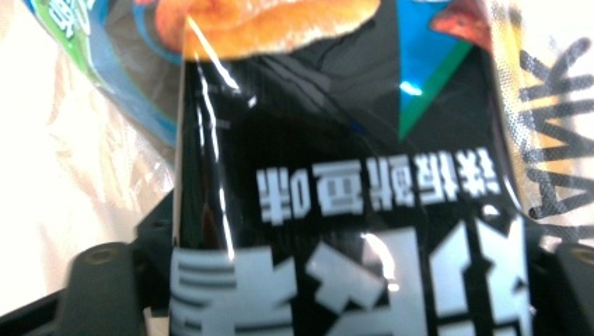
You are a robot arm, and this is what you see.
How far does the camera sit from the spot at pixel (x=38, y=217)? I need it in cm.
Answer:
13.8
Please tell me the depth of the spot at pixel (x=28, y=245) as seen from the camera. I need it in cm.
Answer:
13.8
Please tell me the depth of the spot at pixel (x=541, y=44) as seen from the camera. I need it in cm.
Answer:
12.9
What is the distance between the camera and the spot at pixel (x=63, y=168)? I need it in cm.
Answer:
13.8
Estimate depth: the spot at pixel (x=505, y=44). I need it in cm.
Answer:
13.5
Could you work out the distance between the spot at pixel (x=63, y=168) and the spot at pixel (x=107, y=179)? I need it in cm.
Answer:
2.0
